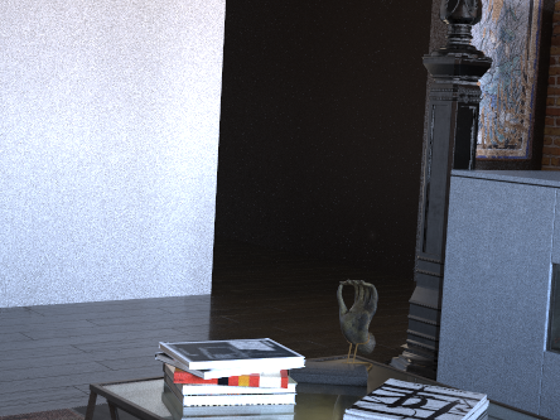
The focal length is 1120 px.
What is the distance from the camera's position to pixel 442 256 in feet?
14.3

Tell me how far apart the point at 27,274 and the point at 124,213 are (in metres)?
0.60

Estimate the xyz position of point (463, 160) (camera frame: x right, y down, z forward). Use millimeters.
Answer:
(715, -192, 4376)

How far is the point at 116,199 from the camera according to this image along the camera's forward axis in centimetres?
567

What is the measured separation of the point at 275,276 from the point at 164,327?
1.77m

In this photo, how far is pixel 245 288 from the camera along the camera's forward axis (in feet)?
20.8

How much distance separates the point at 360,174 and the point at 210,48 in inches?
72.0

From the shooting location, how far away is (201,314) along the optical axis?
5.47 metres

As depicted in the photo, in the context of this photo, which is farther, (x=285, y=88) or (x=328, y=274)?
(x=285, y=88)

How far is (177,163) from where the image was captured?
5865 mm

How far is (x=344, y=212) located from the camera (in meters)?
7.51

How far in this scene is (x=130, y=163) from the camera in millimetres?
5698

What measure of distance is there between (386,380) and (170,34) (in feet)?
11.4

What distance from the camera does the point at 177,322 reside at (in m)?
5.25

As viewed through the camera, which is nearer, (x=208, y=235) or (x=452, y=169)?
(x=452, y=169)

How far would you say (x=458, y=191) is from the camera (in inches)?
159

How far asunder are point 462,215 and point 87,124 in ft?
7.35

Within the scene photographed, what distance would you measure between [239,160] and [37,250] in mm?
3236

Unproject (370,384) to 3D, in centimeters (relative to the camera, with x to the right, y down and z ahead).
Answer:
(21, 40, 260)

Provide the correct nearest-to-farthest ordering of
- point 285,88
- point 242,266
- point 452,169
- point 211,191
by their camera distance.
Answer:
point 452,169 < point 211,191 < point 242,266 < point 285,88

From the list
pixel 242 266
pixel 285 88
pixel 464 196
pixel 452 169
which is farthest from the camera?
pixel 285 88

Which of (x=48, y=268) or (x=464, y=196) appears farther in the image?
(x=48, y=268)

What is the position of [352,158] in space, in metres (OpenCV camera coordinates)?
(0.48, -0.34, 7.44)
